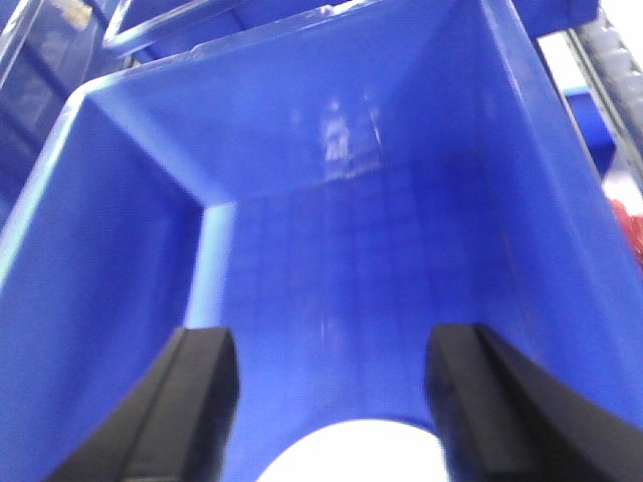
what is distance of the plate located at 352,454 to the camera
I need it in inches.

13.0 in

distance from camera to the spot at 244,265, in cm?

47.9 cm

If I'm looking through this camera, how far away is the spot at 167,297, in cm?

47.0 cm

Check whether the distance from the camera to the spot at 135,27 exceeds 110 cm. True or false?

false

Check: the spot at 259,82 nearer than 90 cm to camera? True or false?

true

